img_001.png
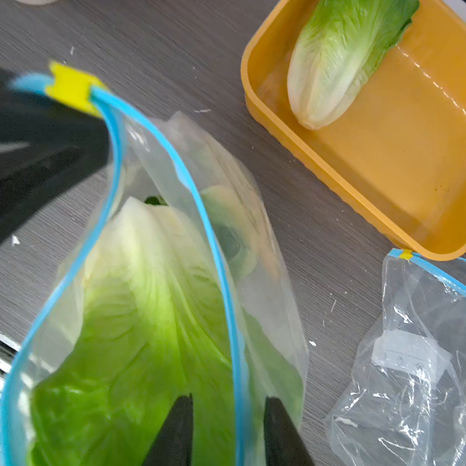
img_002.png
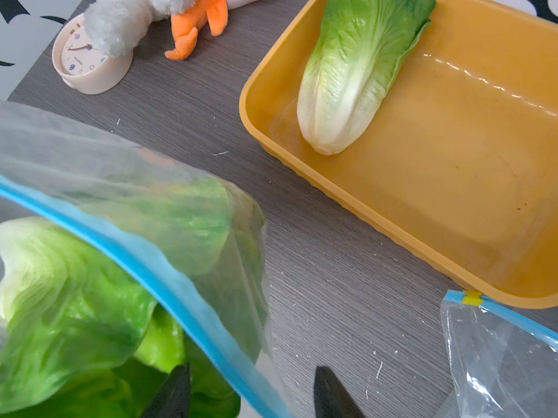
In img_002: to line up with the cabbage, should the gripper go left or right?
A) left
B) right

B

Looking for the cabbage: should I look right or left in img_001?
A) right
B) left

A

